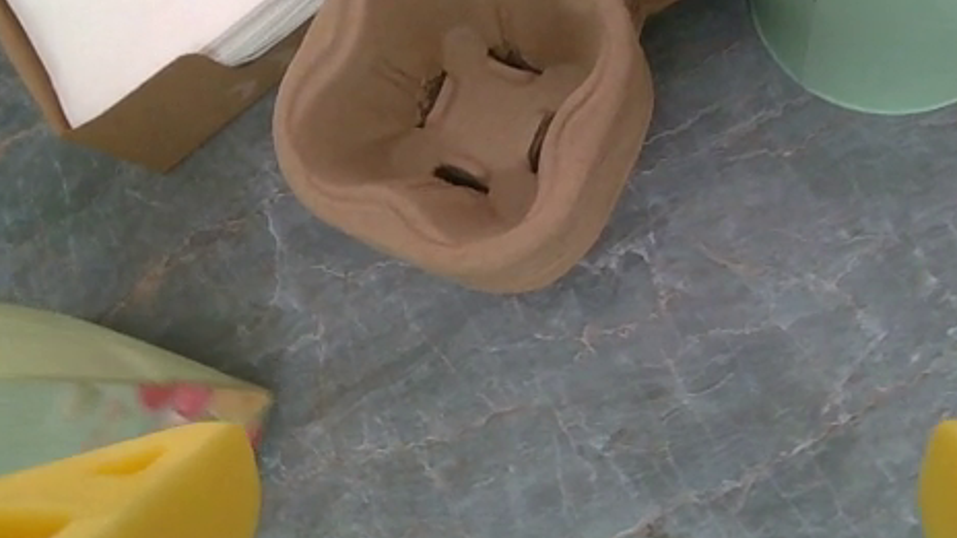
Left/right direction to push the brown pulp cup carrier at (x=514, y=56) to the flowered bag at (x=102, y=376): left.
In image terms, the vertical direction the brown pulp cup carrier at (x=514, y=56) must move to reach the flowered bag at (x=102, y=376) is down.
